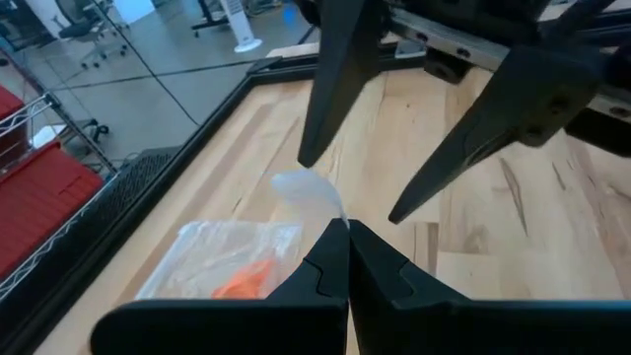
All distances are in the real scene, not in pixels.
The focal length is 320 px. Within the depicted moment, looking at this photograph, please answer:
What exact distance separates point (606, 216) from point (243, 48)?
3446 millimetres

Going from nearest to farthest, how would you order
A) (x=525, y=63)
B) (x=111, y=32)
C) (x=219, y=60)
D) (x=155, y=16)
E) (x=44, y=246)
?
(x=525, y=63), (x=44, y=246), (x=219, y=60), (x=111, y=32), (x=155, y=16)

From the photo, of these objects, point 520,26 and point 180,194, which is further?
point 180,194

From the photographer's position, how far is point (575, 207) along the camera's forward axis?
0.270 metres

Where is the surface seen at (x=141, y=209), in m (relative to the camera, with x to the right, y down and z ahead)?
(-0.232, 0.038, 0.417)

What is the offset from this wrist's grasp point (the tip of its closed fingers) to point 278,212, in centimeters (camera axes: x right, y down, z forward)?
(-5.4, 1.7, 25.0)

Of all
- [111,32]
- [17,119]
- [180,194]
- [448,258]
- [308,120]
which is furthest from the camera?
[111,32]

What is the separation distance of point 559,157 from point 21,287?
91.1cm

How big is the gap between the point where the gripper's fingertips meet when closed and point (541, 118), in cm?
8.3

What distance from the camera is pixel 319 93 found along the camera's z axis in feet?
0.445

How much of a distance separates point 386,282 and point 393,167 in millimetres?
309

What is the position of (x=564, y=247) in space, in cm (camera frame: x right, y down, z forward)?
(19.3, 5.2, 24.8)

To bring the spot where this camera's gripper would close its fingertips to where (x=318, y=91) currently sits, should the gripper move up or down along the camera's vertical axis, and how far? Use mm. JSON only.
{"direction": "up", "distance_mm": 57}

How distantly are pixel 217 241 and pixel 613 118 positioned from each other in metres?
0.333

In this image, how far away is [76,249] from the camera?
64.8cm

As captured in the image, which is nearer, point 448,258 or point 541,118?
point 541,118

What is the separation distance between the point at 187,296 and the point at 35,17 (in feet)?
16.487

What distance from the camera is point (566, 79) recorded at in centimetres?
10.6

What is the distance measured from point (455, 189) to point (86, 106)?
3866 millimetres

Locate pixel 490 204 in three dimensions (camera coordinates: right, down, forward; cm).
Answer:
(15.9, 2.2, 29.3)

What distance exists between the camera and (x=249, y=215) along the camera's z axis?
1.205 feet

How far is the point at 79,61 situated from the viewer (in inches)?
158.45

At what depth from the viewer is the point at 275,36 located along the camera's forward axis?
327.4 cm

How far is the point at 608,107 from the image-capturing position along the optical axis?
4.60 inches

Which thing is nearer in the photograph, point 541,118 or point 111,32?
point 541,118

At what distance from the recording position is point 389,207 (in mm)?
322

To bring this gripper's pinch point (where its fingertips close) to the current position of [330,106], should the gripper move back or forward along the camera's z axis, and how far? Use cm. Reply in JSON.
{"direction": "forward", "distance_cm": 2.6}
